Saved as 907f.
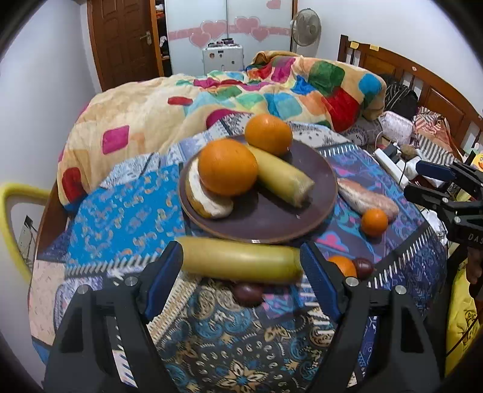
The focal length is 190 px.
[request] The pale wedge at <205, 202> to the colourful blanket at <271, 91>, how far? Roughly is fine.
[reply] 536 millimeters
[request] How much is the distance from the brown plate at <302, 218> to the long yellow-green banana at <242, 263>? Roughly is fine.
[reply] 82 millimeters
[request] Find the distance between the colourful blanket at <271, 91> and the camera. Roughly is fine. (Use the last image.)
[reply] 554 millimeters
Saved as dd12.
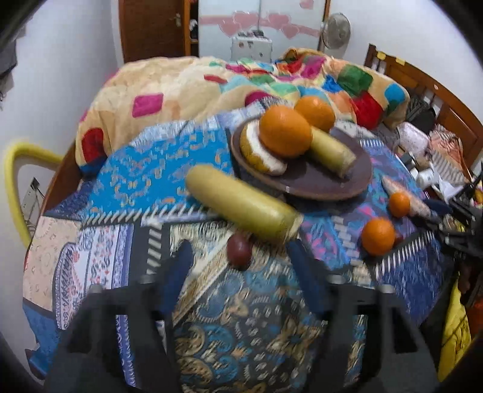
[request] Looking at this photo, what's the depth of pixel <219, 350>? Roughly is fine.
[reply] 97 millimeters
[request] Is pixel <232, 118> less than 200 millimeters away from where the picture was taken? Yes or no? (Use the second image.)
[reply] No
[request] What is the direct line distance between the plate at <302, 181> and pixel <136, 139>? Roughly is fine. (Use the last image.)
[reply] 369 millimeters
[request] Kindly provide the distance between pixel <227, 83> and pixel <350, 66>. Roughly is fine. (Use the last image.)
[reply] 535 millimeters
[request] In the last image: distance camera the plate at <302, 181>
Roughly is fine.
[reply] 198 millimeters
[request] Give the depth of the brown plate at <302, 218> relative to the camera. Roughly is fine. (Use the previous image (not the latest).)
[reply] 182 millimeters
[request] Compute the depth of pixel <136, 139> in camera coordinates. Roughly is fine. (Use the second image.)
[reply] 364 millimeters
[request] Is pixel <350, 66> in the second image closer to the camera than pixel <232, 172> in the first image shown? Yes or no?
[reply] No
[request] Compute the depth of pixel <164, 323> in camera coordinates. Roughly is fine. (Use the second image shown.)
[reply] 106 millimeters
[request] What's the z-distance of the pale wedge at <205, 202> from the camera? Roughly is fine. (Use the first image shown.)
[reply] 180 millimeters
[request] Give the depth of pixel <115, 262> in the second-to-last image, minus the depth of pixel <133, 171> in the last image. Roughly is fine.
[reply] -49 millimeters
